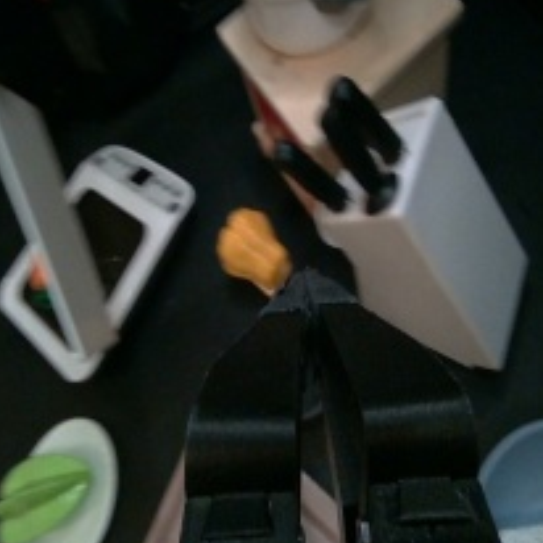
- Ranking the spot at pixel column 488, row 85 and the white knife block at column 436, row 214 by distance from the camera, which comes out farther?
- The spot at pixel column 488, row 85 is the more distant one.
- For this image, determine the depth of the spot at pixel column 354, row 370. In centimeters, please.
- 8.5 centimeters, roughly.
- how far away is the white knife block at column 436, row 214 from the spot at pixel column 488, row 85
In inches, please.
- Estimated: 8.1 inches.
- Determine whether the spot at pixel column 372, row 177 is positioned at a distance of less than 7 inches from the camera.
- no
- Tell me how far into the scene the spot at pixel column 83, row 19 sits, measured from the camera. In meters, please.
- About 0.444 meters from the camera.
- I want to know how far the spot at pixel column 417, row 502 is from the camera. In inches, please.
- About 2.8 inches.
